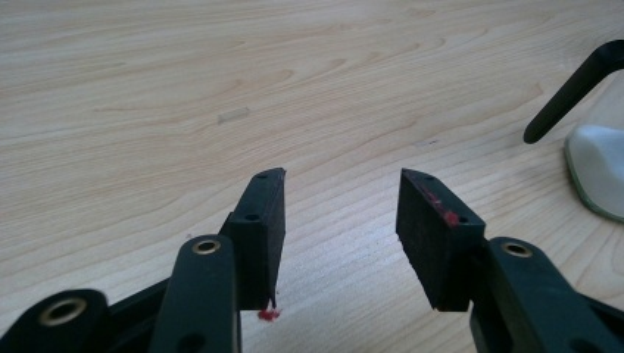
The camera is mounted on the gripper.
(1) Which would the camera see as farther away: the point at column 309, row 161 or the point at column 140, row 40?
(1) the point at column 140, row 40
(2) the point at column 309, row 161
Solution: 1
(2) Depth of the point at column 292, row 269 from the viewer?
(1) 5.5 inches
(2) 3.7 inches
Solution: 1
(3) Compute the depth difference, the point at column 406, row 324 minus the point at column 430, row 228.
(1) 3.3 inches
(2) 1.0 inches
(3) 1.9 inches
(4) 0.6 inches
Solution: 3
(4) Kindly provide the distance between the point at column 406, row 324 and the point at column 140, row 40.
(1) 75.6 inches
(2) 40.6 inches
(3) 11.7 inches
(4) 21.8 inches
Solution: 3
